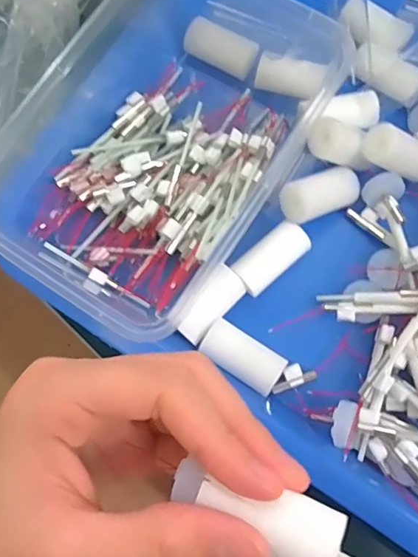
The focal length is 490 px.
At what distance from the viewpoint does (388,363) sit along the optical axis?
232mm

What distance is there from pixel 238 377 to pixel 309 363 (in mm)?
37

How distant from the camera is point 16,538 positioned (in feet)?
0.449

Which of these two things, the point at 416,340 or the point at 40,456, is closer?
the point at 40,456

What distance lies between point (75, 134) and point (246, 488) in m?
0.200

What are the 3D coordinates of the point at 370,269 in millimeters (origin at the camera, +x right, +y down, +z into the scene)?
(83, -5, 255)

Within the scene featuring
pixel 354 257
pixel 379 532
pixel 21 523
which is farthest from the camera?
pixel 354 257

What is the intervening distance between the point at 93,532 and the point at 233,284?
0.139 meters

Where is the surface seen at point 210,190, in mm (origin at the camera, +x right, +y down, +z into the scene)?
(1, -44, 246)

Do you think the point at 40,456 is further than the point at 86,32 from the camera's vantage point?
No

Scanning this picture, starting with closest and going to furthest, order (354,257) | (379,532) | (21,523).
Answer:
(21,523)
(379,532)
(354,257)

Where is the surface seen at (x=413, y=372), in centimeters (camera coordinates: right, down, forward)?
(9.8, 4.5, 23.7)

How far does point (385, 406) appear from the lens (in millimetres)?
239

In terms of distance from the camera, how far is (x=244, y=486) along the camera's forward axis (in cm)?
13.7

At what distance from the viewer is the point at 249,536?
0.134 metres

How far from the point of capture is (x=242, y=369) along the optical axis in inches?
9.56

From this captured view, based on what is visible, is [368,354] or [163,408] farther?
[368,354]

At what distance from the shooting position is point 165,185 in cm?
25.8

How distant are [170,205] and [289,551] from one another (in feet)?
0.548

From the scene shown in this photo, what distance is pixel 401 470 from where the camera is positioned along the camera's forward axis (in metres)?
0.224

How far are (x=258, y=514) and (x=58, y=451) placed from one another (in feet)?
0.197

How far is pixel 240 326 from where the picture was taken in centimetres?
25.0

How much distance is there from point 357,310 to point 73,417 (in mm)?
152
